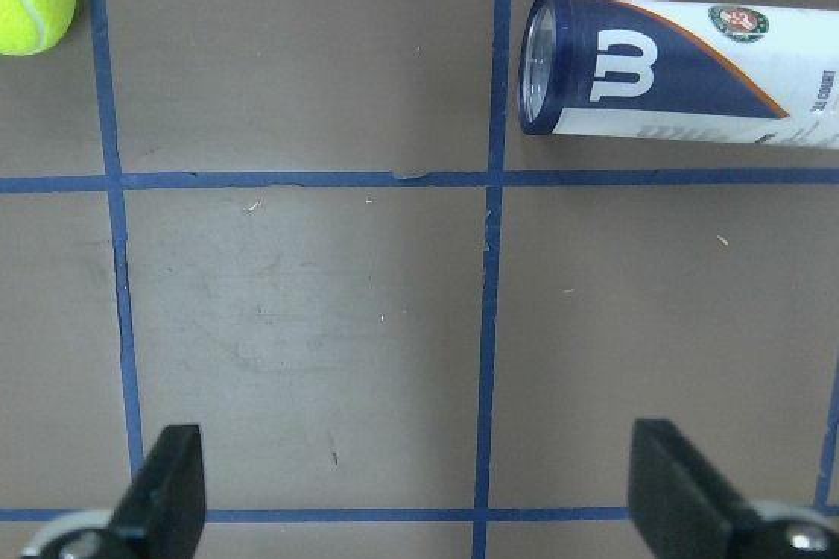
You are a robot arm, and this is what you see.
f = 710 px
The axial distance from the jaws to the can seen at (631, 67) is 21.5 cm.
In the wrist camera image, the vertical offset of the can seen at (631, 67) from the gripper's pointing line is 9.3 cm up.
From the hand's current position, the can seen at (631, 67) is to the right.
